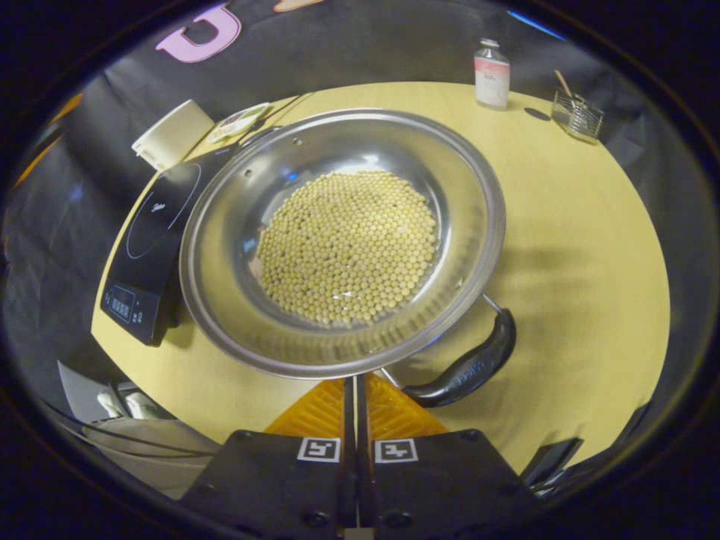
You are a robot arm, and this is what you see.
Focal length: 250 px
Operator: Determine the distance from the point at [455, 112] to the point at [520, 370]. Measure in m. Leave out the unit.
Robot: 0.442
Operator: Camera distance of the point at [502, 149] (m)? Leave out the unit.
Robot: 0.257
Operator: How far are the point at [530, 221] and the point at [298, 121] from each other (m)? Leave out the unit.
Robot: 0.288
